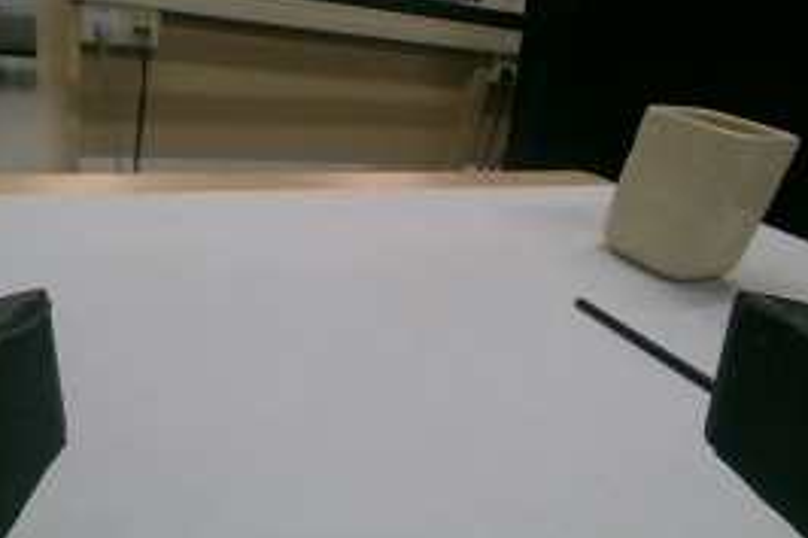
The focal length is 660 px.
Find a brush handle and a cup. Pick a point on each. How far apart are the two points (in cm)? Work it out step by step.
Brush handle: pixel (645, 344), depth ≈ 37.4 cm
Cup: pixel (697, 193), depth ≈ 43.8 cm
Gap in the image plane ≈ 11.9 cm
Depth gap = 43.8 - 37.4 = 6.4 cm
Straight-line distance = √(gap in the image plane² + depth gap²) = √(11.9² + 6.4²) = 13.5 cm
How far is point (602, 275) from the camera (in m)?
0.458
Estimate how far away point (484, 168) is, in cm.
203.0
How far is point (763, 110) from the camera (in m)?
1.074
